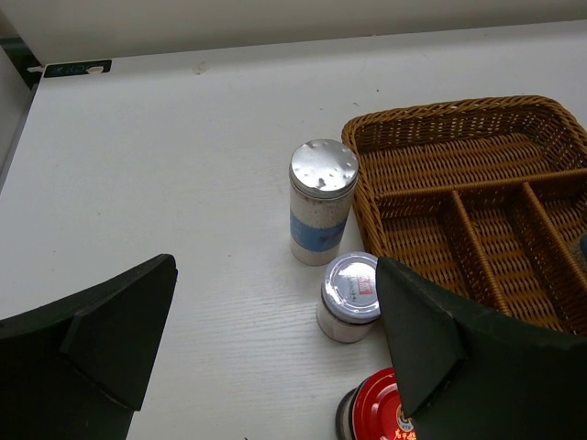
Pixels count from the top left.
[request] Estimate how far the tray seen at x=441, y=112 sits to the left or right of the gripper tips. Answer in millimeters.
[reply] 202 mm to the right
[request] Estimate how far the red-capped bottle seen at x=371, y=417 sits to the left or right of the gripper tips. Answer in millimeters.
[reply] 58 mm to the right
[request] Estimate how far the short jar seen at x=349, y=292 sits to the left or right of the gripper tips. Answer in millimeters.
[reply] 58 mm to the right
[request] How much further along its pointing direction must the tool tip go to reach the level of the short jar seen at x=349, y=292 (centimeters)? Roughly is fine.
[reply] 7 cm
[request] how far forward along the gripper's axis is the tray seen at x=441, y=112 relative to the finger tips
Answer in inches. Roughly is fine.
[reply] 13 in
